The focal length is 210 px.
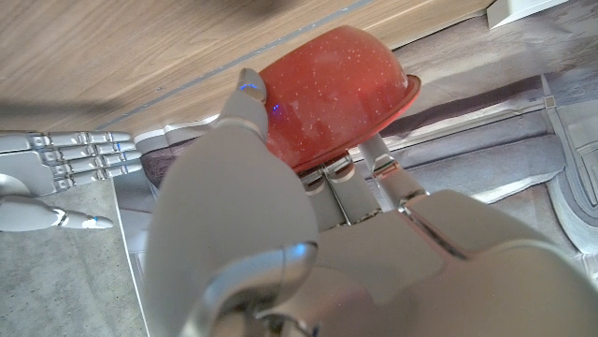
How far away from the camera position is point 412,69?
0.516 metres

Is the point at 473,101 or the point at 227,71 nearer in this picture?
the point at 227,71

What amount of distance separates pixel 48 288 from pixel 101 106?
1.944 ft

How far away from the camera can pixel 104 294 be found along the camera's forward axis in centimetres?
68.4

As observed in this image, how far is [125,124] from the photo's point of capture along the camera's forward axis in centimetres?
48.8

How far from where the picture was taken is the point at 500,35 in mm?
479

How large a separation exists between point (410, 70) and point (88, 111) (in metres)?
0.681

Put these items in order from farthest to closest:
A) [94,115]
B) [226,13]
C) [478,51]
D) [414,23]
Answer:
[478,51] > [414,23] > [94,115] > [226,13]

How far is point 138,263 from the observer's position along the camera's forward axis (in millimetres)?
664

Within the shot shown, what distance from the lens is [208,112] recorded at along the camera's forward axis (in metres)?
0.616

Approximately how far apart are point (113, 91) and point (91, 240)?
59.7 centimetres

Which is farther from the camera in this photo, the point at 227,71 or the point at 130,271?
the point at 130,271

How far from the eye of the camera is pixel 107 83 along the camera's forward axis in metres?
0.301

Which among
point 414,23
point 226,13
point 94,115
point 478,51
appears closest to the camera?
point 226,13

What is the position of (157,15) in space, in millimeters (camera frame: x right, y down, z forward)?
(-141, -149, 212)

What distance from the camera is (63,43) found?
0.209 m

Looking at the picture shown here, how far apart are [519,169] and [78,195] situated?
3.986ft

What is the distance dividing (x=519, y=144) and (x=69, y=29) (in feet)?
2.560

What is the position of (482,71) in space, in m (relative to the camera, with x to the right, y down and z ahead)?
(0.438, -0.222, 0.487)

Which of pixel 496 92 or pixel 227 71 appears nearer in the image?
pixel 227 71

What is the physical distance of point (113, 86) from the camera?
313mm

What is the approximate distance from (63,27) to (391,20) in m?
0.461

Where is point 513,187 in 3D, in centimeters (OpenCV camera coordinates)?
(50.7, 2.7, 48.4)
